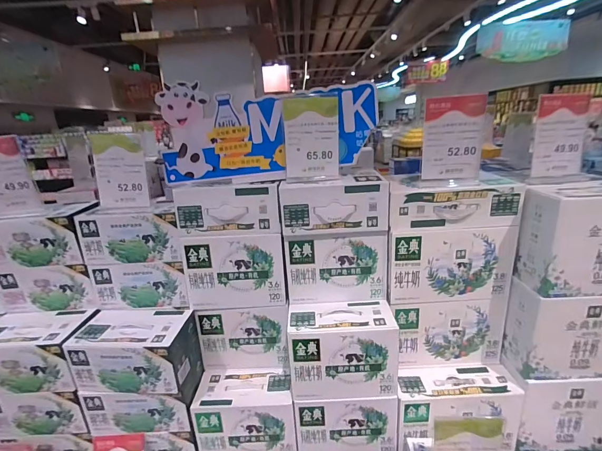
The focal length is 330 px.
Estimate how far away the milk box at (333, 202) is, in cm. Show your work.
Endpoints: (279, 205), (389, 200)
Real span: about 31.8 cm
Apparent span = sqrt((389 - 279)^2 + (205 - 200)^2) = 110 px
Distance = focal length * real span / apparent span = 330 * 31.8 / 110 = 95.4 cm
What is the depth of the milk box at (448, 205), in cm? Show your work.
Endpoints: (389, 203), (523, 198)
Real span: about 39.5 cm
Apparent span = sqrt((523 - 389)^2 + (203 - 198)^2) = 134 px
Distance = focal length * real span / apparent span = 330 * 39.5 / 134 = 97.3 cm
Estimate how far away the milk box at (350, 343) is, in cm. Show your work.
Endpoints: (288, 350), (399, 350)
Real span: about 31.9 cm
Apparent span = 399 - 288 = 111 px
Distance = focal length * real span / apparent span = 330 * 31.9 / 111 = 94.8 cm
